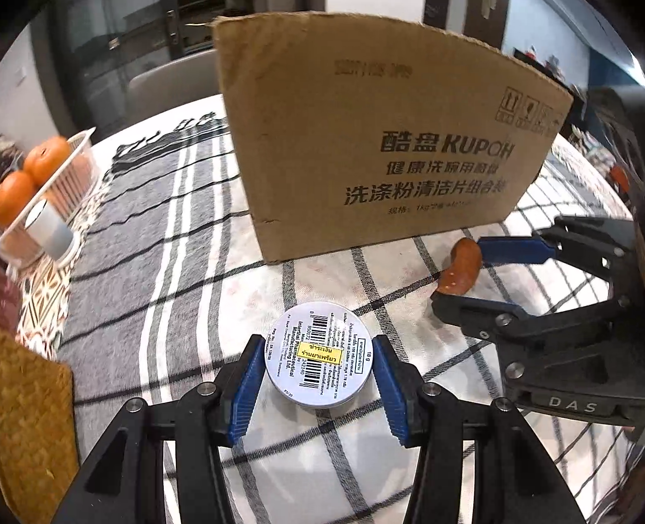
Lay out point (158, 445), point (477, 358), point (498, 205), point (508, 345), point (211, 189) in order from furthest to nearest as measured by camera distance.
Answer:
point (211, 189) → point (498, 205) → point (477, 358) → point (508, 345) → point (158, 445)

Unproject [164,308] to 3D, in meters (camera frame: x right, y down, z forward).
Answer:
(-0.112, 0.032, 0.154)

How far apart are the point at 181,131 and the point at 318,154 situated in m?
0.350

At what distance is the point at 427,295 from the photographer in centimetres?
16.4

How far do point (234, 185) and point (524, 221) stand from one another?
1.010ft

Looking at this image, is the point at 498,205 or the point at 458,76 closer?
the point at 458,76

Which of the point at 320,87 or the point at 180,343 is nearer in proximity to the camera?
the point at 320,87

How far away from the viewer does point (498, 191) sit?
0.163m

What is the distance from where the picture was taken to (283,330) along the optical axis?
112mm

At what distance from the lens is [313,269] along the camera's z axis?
0.175 metres

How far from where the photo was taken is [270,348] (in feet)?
0.351

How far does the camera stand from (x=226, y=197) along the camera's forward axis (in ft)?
0.722

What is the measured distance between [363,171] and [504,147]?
101 mm

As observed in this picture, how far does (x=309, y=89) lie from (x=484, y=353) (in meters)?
0.179

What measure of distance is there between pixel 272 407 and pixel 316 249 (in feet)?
0.343

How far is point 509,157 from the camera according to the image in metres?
0.132

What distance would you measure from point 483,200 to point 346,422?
18.4cm

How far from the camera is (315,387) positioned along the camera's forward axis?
0.323 feet

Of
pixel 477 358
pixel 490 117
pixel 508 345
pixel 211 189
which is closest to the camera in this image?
pixel 508 345

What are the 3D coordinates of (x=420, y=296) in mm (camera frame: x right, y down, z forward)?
(66, 23, 164)

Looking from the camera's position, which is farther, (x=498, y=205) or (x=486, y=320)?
(x=498, y=205)

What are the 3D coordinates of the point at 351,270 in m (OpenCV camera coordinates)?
(0.020, 0.006, 0.174)

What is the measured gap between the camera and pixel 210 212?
20.8cm
